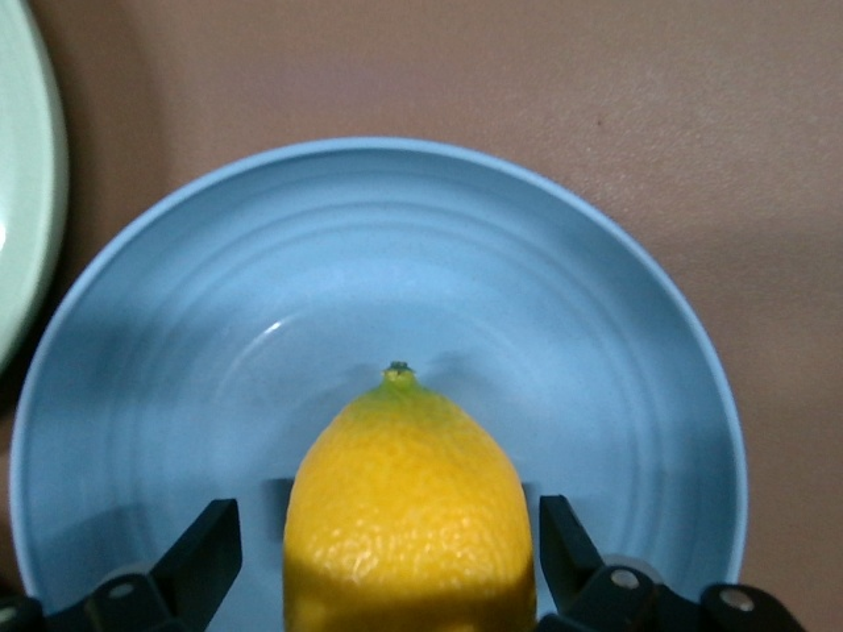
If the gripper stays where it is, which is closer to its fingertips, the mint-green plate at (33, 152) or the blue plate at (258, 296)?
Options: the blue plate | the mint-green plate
the blue plate

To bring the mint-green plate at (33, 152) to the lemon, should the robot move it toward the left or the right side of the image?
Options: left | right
right

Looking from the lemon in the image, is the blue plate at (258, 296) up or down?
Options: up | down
up

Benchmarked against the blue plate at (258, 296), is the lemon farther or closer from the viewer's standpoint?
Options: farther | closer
closer

